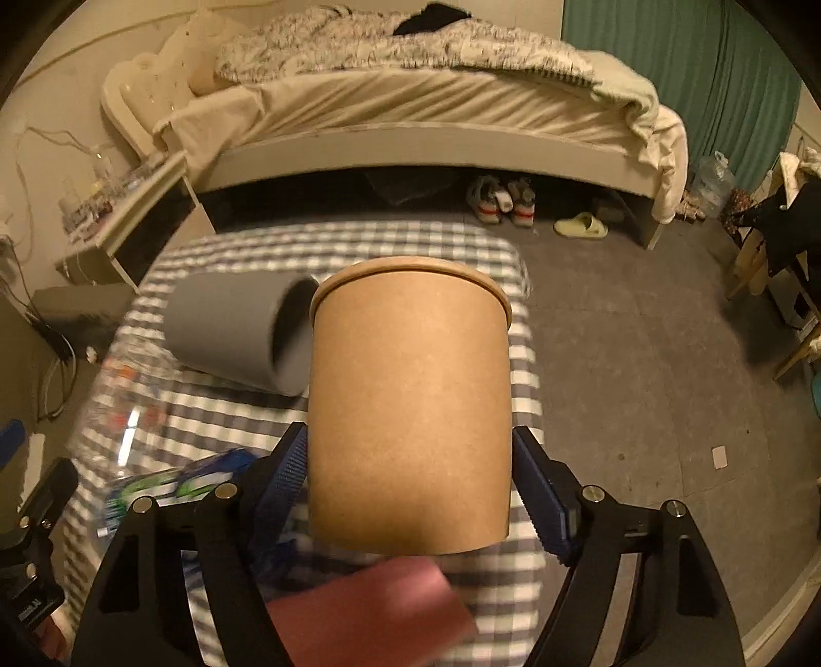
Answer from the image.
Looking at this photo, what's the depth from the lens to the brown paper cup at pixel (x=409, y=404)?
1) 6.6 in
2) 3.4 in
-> 2
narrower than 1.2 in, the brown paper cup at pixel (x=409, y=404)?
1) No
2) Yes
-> 1
